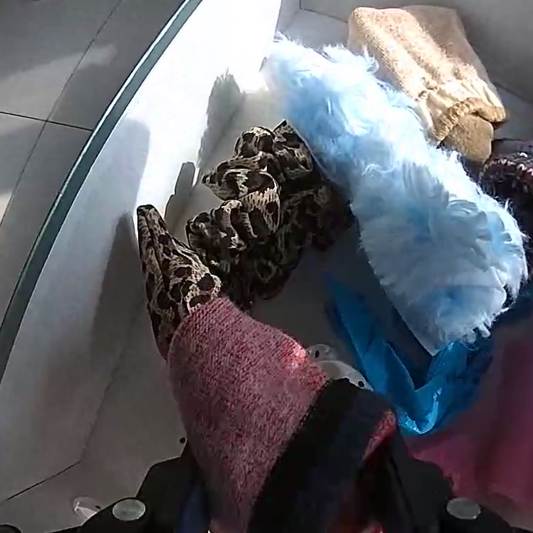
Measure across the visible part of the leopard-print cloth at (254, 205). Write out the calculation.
Physical size ≈ 4.8 cm
Edges: (217, 165), (301, 257)
Size in pixels = √((301 - 217)² + (257 - 165)²) = 125 px
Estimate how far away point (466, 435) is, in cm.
18.3
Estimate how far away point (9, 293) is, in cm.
76.3
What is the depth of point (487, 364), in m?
0.186
